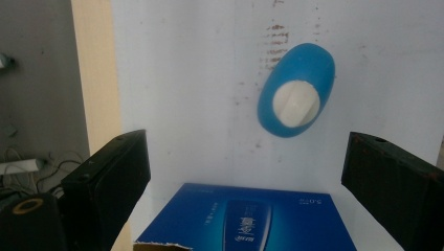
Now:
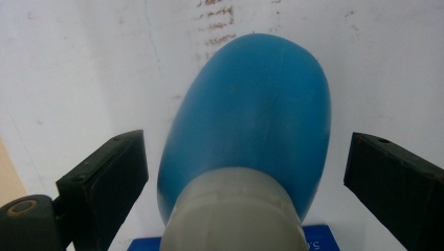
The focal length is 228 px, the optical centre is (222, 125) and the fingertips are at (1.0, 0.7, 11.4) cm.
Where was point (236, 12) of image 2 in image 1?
[290, 36]
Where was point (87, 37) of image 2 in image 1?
[193, 37]
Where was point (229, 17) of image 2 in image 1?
[285, 38]
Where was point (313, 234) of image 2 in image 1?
[318, 196]
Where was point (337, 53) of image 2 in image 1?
[351, 71]
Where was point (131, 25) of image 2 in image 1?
[223, 35]
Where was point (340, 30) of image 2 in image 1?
[355, 57]
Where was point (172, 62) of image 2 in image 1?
[243, 60]
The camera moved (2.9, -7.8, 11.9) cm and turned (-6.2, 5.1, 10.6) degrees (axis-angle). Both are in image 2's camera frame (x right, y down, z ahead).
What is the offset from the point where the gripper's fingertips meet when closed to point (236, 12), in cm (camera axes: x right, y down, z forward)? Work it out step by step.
In image 1: (290, 36)
Lens distortion: small, but the parallax is too slight for a reliable depth
Depth by eye: about 21.0 cm
Right of the camera: about 1.3 cm
Down from the camera: about -10.6 cm
Offset = (right, down, depth) - fingertips = (1.3, -10.6, 21.0) - (1.0, 0.7, 11.4) = (0.3, -11.3, 9.6) cm
Between the fingers? no
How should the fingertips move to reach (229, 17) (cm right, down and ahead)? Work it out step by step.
In image 1: (285, 38)
Lens distortion: small
Corrected for the turn = (285, 38) rotated by (6.2, -5.1, -10.6) degrees = (247, 2)
Parallax in x = 247 - 229 = 18 px
Pixels from centre = 247 - 222 = 25 px
Depth = (focal length * move right - pixels from centre * move ahead) / parallax = (228 * 2.9 - 25 * 11.9) / 18 = (661.2 - 297.5) / 18 = 363.7 / 18 = 20.2 cm
Right of the camera: about 0.7 cm
Down from the camera: about -9.7 cm
Offset = (right, down, depth) - fingertips = (0.7, -9.7, 20.2) - (1.0, 0.7, 11.4) = (-0.3, -10.4, 8.8) cm
Between the fingers? no
